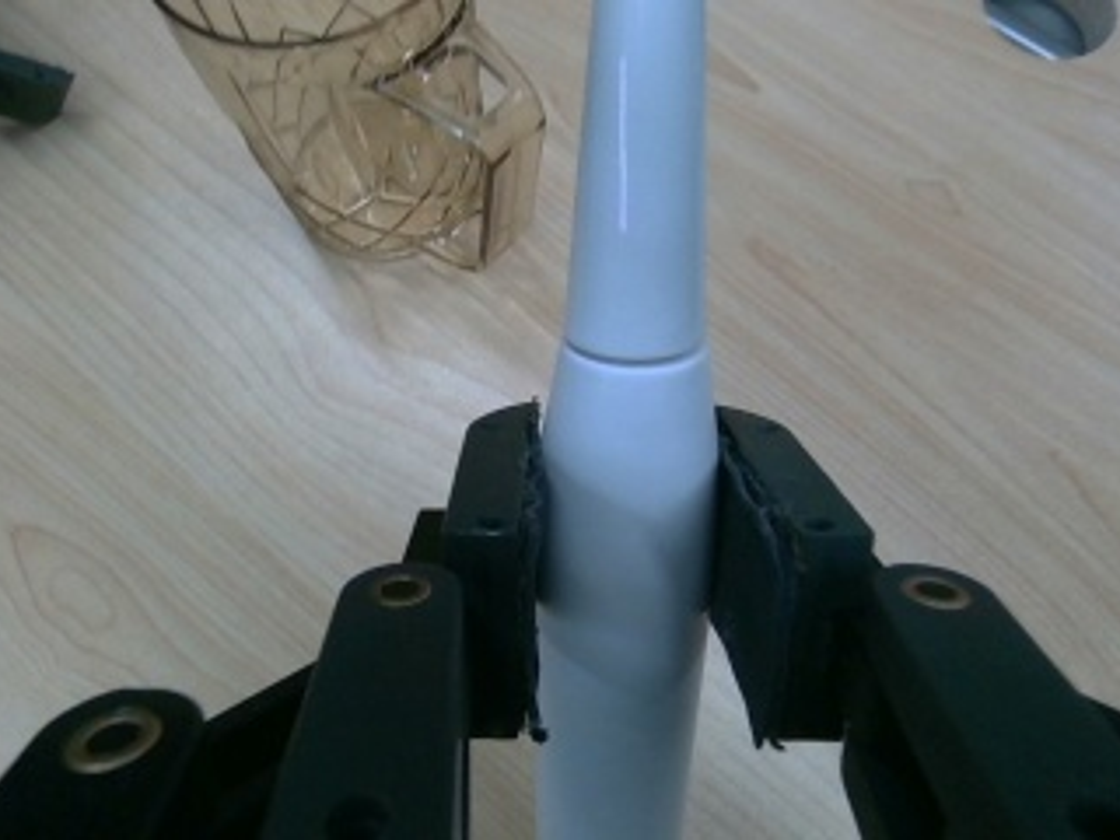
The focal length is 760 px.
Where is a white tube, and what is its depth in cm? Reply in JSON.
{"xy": [631, 418], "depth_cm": 8.3}
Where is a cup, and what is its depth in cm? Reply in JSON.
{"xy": [379, 99], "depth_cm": 17.7}
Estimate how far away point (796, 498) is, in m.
0.079
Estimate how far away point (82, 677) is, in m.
0.221
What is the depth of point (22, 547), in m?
0.232
